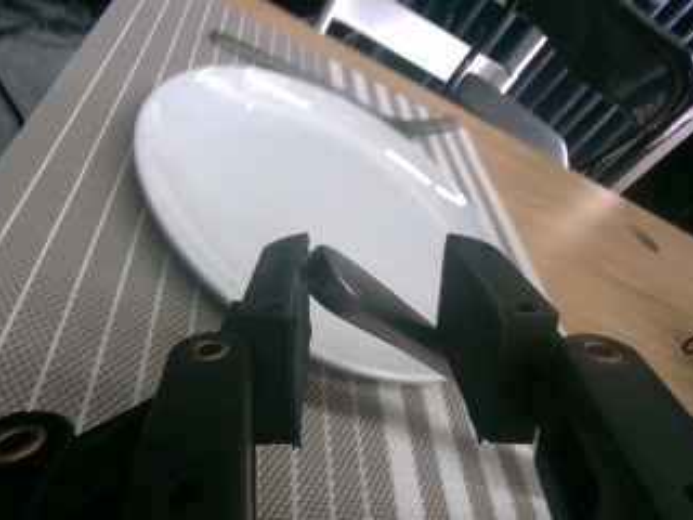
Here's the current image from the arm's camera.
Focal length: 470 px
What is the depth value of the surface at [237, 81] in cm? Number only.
25.7
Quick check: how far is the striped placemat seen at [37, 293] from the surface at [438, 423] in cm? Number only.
15.2
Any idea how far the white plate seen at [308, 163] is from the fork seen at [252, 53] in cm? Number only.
11.5
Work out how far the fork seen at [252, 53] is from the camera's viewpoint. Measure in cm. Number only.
32.1
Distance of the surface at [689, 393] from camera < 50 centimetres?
Yes.
